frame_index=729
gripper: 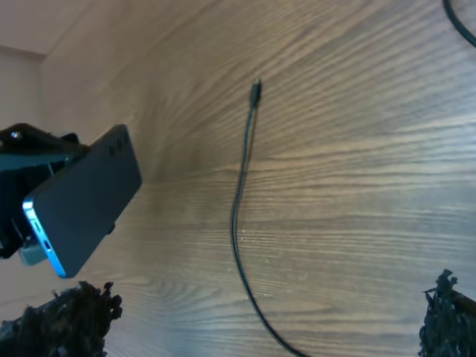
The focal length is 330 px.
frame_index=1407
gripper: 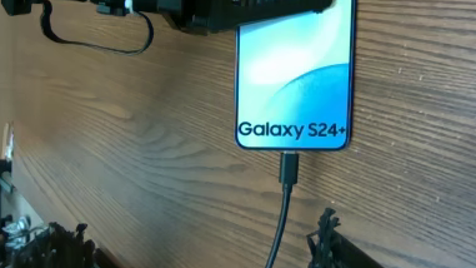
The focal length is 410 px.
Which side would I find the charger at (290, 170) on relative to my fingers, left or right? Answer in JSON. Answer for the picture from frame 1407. {"result": "right"}
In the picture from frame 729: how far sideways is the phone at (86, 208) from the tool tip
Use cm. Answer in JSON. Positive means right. {"right_cm": -15.6}
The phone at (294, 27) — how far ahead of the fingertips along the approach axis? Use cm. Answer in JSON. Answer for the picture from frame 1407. {"result_cm": 18.7}
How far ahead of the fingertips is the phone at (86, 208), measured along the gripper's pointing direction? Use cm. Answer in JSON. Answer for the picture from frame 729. {"result_cm": 16.7}
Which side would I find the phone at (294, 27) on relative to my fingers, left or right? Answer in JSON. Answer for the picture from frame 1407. {"result": "right"}
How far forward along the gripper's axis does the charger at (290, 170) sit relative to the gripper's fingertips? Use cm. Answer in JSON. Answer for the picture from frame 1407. {"result_cm": 16.3}
